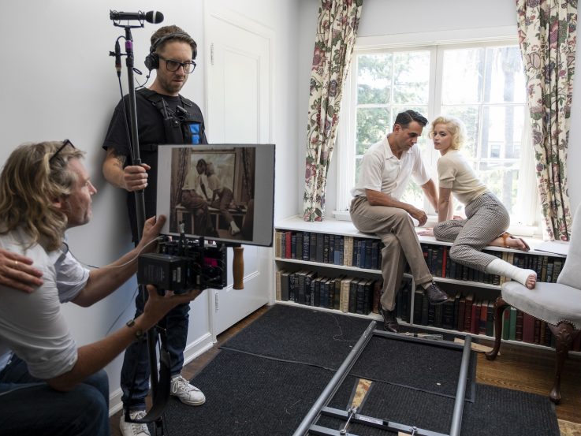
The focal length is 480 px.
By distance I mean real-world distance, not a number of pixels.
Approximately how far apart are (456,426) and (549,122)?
2181mm

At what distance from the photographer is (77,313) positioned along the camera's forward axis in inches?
77.5

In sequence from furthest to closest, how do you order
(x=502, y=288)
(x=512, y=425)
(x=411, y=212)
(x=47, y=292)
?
(x=411, y=212), (x=502, y=288), (x=512, y=425), (x=47, y=292)

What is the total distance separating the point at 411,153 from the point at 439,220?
1.66 feet

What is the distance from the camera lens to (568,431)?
208cm

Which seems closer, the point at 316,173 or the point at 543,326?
the point at 543,326

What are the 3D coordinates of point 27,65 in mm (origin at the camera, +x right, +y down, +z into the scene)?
(-944, -546, 1693)

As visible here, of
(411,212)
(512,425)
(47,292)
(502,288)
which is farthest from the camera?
(411,212)

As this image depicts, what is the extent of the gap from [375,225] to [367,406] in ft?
4.33

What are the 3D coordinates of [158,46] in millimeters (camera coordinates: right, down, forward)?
(-549, -712, 1966)

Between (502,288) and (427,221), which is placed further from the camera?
(427,221)

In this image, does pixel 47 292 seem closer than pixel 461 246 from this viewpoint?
Yes

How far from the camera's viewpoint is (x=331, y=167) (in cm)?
397

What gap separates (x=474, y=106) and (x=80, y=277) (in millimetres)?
3028

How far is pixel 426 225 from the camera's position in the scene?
3.67 meters

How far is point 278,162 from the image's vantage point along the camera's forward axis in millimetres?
3640

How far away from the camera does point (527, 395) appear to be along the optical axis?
238 centimetres

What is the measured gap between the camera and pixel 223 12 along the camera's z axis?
2.83 meters

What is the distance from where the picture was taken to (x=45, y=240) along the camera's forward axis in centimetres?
124

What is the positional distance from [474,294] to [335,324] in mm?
1024

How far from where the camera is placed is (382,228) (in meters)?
3.21

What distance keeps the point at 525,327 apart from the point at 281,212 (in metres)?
1.88

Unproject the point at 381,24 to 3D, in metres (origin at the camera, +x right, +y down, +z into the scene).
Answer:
(0.70, -1.48, 3.65)
